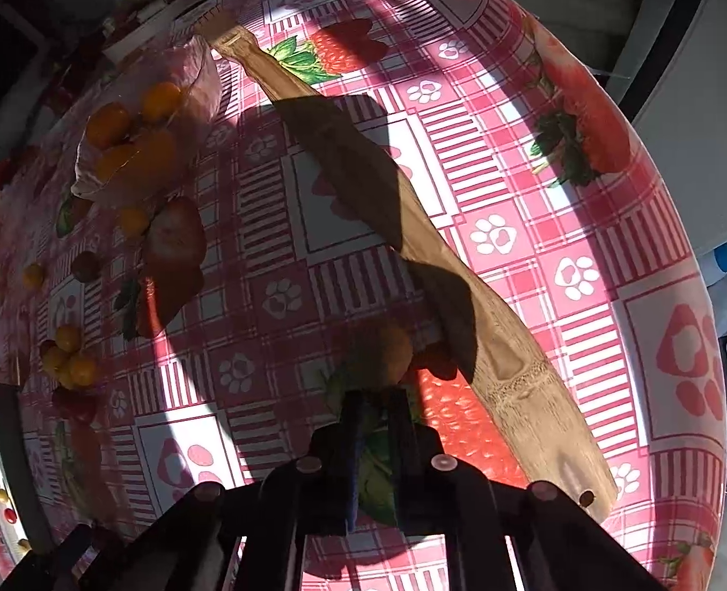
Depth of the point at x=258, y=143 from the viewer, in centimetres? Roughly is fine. Its depth is about 17 centimetres.
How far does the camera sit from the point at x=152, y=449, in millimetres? Maybe 143 millimetres.
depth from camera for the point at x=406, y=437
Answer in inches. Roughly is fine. It's about 3 inches away.
